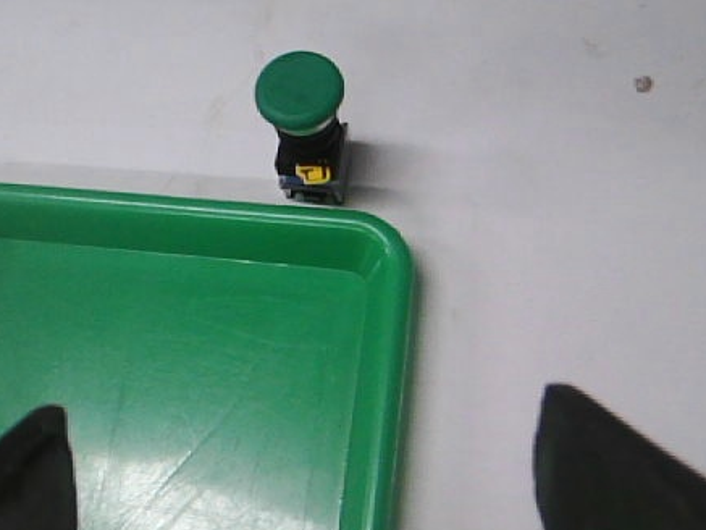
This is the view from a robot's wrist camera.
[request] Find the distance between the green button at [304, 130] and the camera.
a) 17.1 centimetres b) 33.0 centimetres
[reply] b)
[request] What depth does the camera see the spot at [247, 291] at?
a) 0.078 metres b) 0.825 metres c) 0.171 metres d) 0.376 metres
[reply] d)
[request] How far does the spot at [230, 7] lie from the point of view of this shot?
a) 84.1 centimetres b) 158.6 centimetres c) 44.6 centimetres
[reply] c)
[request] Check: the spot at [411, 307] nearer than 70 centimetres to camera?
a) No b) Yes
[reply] b)
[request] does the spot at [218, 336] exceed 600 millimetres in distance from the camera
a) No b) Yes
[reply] a)
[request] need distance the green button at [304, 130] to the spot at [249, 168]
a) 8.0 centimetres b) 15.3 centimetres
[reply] a)
